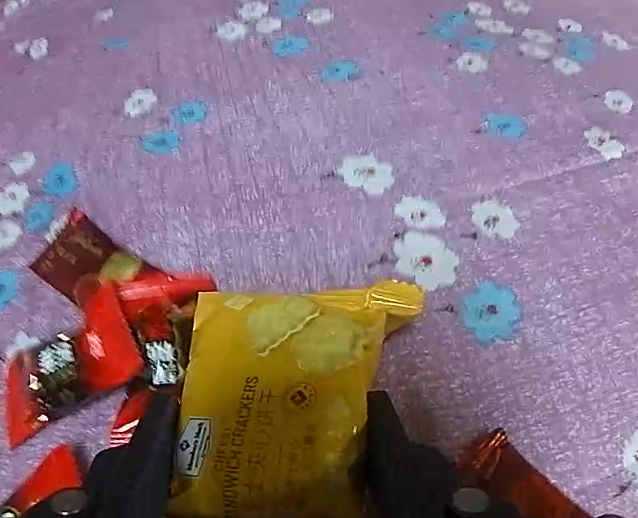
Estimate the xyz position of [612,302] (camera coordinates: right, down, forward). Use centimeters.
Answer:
(10.4, 1.4, 15.5)

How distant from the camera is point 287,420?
0.106 meters

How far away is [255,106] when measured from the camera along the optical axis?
253 mm

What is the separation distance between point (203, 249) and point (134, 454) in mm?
112

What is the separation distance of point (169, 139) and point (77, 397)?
0.146 m

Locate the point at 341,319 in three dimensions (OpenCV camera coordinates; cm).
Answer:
(0.6, 1.5, 12.6)

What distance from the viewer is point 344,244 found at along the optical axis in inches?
7.31

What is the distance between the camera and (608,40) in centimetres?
27.0

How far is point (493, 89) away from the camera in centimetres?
24.1

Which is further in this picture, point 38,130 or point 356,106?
point 38,130

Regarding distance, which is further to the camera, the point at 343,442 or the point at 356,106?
the point at 356,106

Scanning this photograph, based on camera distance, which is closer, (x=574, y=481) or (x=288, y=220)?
(x=574, y=481)

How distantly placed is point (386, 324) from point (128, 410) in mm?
82

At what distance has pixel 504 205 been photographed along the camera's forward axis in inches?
7.46

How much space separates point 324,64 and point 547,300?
0.184 meters

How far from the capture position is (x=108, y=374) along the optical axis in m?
0.144

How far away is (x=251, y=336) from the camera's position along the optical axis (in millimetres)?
125

